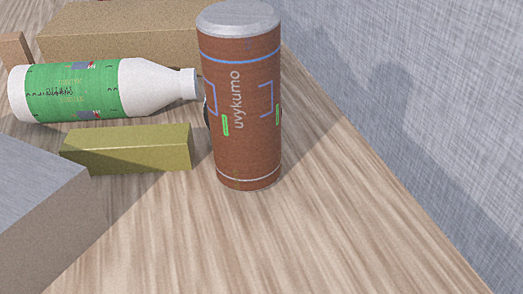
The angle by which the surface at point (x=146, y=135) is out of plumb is 90 degrees.
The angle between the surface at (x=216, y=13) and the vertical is 90 degrees.
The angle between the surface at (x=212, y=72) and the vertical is 0 degrees.
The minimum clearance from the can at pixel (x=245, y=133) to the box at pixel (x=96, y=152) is 2.1 cm.
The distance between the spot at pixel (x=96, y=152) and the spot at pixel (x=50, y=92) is 8.9 cm.
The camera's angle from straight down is 52 degrees.
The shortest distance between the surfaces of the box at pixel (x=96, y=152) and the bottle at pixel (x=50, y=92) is 3.5 cm.
